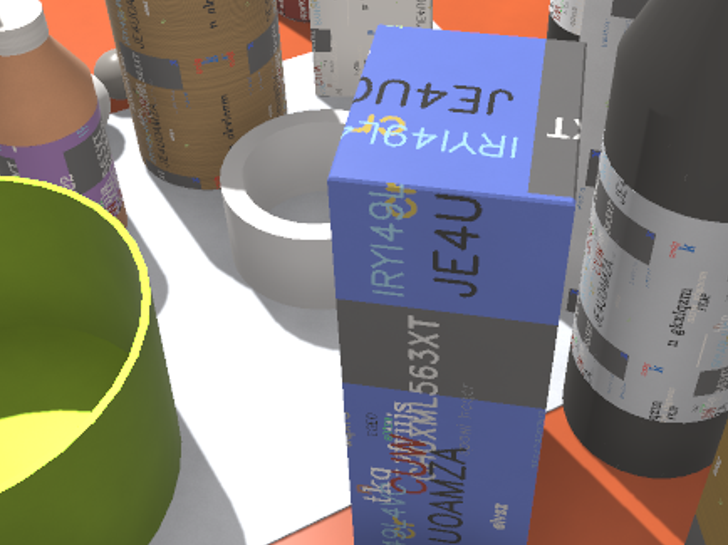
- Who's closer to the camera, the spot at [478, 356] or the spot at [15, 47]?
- The spot at [478, 356]
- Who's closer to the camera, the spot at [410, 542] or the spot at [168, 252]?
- The spot at [410, 542]
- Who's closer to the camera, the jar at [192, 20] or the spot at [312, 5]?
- The jar at [192, 20]
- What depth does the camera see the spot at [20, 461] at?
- 46.2 cm
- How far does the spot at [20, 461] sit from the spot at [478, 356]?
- 23.2 cm
